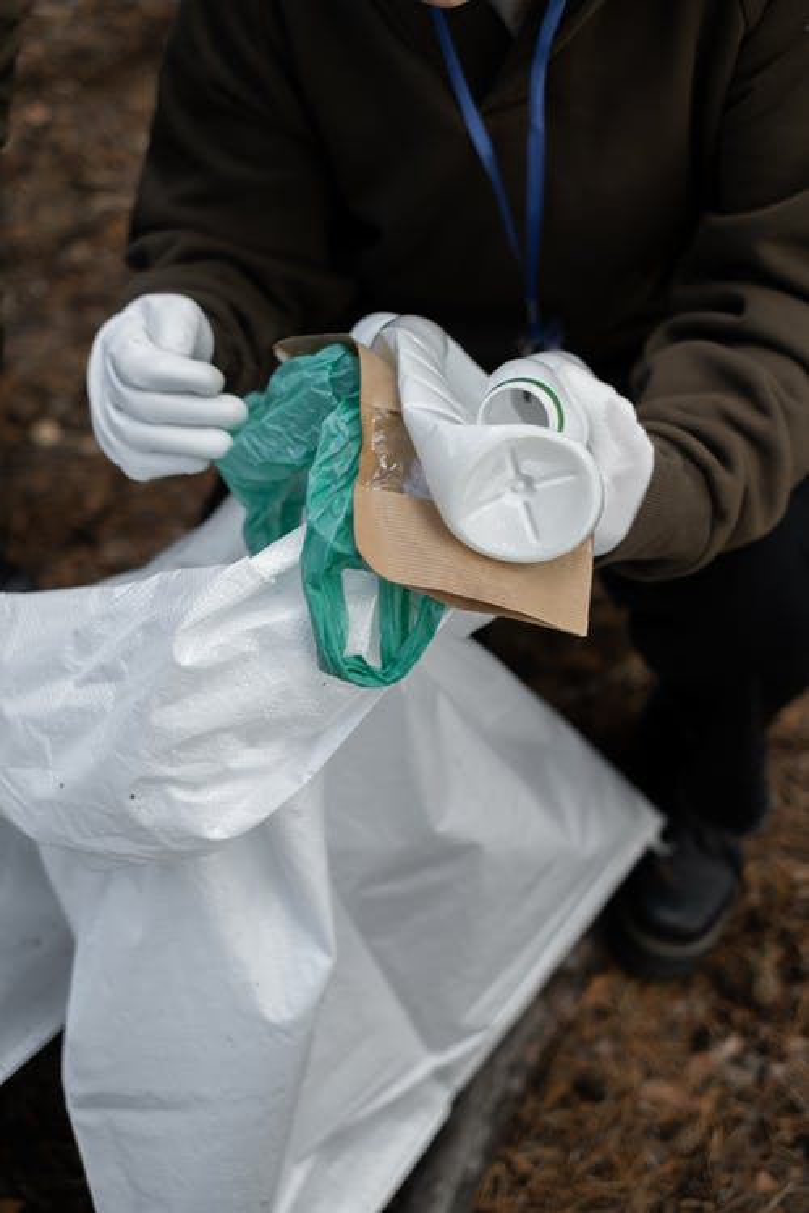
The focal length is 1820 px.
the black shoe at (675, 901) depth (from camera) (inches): 59.1
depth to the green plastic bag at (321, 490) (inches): 42.3
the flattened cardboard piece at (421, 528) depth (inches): 41.1
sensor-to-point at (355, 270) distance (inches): 57.3
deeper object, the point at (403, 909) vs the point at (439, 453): point at (403, 909)
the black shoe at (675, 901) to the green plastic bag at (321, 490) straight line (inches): 23.4
